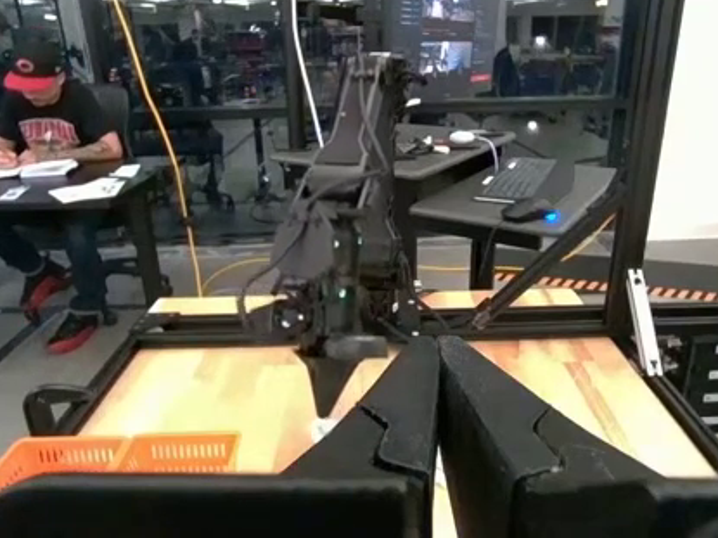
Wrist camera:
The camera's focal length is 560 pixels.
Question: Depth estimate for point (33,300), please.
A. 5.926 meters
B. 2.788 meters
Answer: B. 2.788 meters

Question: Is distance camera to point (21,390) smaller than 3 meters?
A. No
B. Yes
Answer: B. Yes

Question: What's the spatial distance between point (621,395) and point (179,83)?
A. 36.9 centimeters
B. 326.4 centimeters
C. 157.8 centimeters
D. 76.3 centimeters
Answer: B. 326.4 centimeters

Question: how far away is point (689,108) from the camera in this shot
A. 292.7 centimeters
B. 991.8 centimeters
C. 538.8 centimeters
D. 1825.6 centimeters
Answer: A. 292.7 centimeters

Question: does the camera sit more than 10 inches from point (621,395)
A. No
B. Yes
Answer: B. Yes

